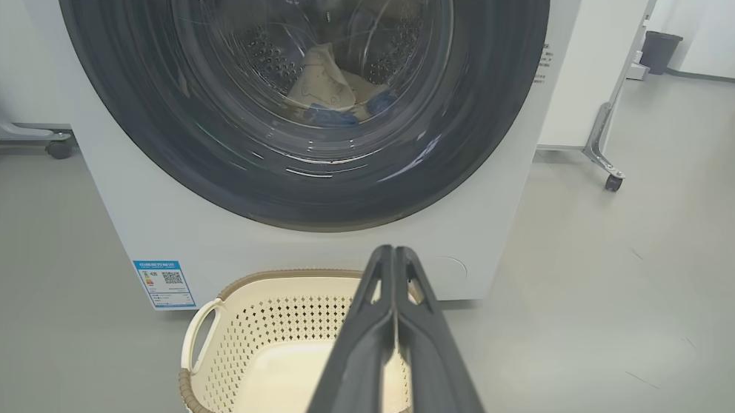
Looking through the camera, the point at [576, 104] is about 1.047 m away.
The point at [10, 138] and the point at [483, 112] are 1.160 m apart.
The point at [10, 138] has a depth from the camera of 0.922 m.
